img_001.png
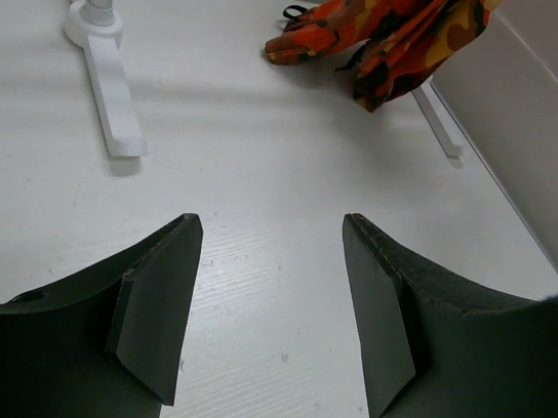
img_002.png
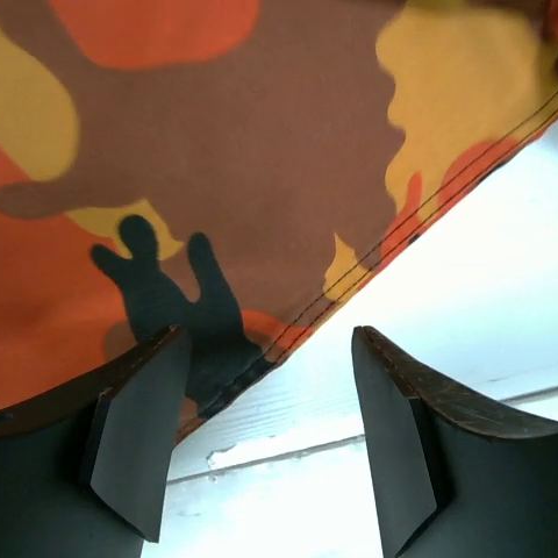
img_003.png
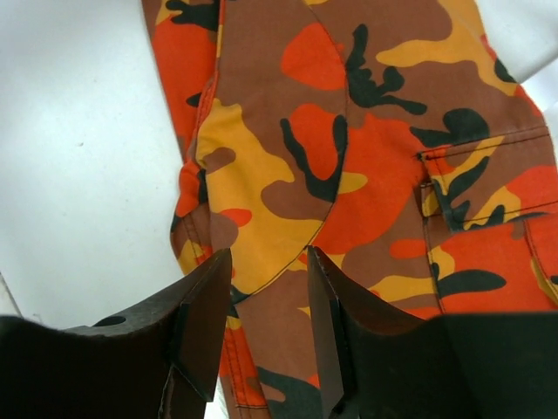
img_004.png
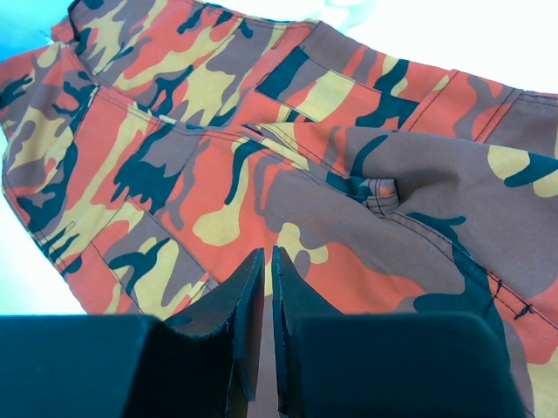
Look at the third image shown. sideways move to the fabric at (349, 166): Right: 56 millimetres
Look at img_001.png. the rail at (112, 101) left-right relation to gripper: Left
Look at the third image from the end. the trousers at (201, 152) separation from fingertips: 66 millimetres
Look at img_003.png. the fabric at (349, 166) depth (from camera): 252 millimetres
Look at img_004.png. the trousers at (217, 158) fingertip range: 213 millimetres
